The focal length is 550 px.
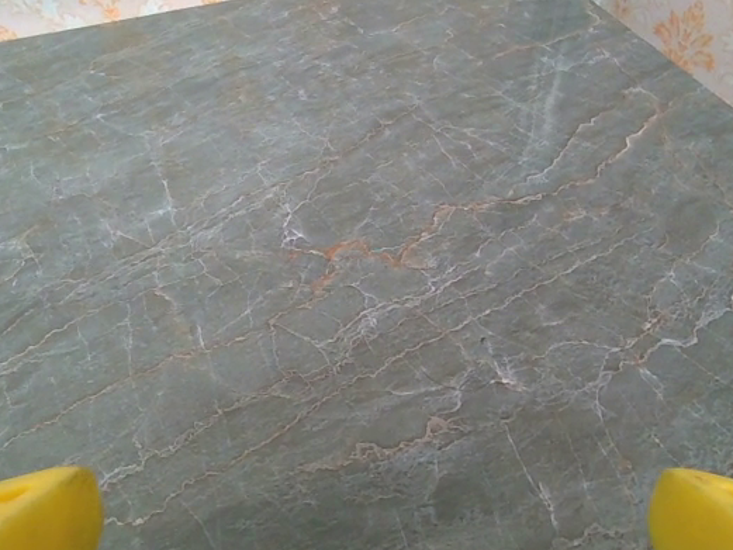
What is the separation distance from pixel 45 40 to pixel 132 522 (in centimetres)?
34.1

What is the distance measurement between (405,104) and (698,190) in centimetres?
14.2

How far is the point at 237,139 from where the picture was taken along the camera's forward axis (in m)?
0.28

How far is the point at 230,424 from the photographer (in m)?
0.17

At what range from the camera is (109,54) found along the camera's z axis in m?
0.35

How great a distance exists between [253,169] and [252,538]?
16.5 centimetres

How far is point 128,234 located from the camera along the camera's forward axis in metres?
0.23

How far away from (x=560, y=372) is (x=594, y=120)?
0.485 feet

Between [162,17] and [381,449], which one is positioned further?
[162,17]

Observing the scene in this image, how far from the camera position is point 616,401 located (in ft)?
0.55

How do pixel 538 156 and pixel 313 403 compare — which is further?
pixel 538 156

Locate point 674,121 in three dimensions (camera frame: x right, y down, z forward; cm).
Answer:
(14.9, -7.4, 26.3)

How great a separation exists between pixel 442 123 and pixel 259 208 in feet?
0.33

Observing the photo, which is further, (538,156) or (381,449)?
(538,156)

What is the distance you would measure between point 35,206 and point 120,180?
0.04 m

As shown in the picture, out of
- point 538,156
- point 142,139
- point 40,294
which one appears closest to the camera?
point 40,294

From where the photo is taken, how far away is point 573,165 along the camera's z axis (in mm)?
246

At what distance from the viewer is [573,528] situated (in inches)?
5.72

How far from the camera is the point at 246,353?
7.47 inches

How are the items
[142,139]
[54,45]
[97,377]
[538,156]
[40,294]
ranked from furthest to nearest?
[54,45] > [142,139] > [538,156] > [40,294] > [97,377]

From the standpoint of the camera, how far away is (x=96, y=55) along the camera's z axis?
1.133 feet

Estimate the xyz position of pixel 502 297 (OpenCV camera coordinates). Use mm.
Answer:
(50, 8, 199)

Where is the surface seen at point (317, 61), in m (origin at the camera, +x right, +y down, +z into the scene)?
(-0.029, -0.124, 0.323)
